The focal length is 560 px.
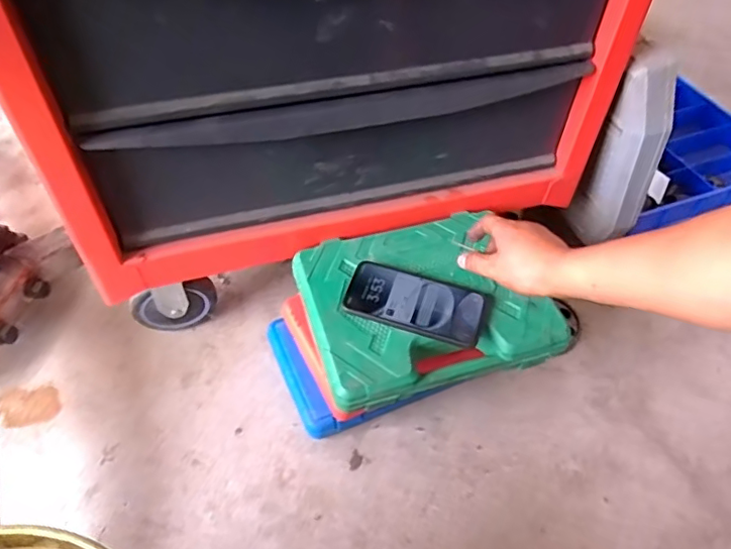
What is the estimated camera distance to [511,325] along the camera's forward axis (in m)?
0.675

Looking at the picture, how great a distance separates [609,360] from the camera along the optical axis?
88.9cm

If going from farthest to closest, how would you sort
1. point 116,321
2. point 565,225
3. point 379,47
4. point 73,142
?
point 565,225 → point 116,321 → point 379,47 → point 73,142

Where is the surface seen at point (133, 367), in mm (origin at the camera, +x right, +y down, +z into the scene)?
(-347, 140, 841)

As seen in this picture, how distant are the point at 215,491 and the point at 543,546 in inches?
16.63

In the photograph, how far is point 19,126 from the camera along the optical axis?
0.517 meters

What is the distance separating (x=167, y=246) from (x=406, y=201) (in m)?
0.315

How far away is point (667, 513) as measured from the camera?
73.4 cm

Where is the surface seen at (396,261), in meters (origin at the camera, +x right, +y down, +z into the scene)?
(0.040, -0.016, 0.728)

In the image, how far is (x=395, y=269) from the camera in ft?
2.328

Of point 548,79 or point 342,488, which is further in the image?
point 342,488

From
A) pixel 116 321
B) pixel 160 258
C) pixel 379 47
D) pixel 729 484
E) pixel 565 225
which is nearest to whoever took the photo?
pixel 379 47

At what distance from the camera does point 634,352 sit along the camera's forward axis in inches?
35.58

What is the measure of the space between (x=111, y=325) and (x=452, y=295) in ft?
1.795

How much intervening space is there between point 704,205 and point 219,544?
2.982ft

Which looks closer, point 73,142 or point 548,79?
point 73,142

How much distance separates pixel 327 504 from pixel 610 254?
0.473 metres

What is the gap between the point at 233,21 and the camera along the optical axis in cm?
52.6

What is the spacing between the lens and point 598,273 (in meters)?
0.493

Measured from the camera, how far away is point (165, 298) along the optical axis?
31.62 inches

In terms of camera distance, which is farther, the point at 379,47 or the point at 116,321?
the point at 116,321

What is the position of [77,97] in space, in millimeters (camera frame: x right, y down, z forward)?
(-270, -166, 527)

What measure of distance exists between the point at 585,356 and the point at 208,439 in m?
0.579
